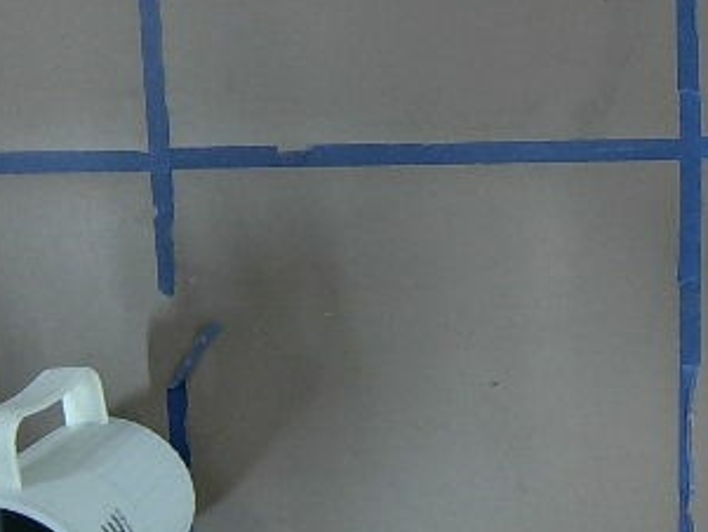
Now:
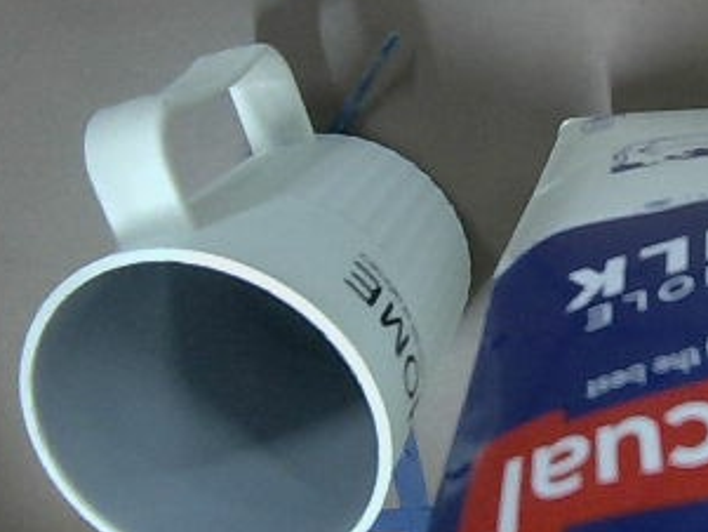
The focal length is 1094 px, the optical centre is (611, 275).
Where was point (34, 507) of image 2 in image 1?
out of view
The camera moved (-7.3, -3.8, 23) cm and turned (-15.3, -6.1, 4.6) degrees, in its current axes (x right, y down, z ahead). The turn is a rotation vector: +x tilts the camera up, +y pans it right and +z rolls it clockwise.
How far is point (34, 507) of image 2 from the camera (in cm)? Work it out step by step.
Match in image 1: out of view, so can't triangulate
Estimated depth ≈ 37.3 cm
